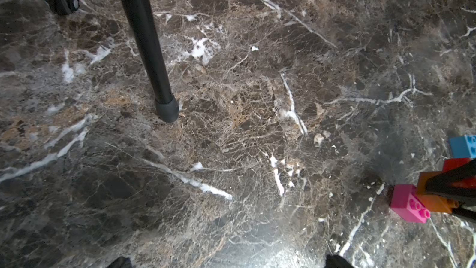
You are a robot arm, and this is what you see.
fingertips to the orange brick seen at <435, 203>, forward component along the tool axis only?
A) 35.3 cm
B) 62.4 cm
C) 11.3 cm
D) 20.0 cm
C) 11.3 cm

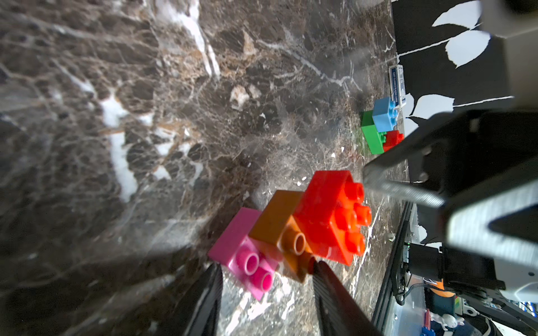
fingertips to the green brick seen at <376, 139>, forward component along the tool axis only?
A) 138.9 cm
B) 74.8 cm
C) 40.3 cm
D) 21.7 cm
D) 21.7 cm

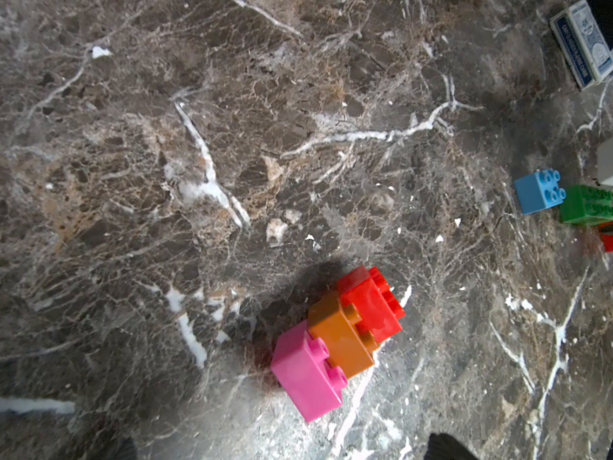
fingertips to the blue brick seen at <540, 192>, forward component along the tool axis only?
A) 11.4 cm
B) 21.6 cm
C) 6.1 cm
B) 21.6 cm

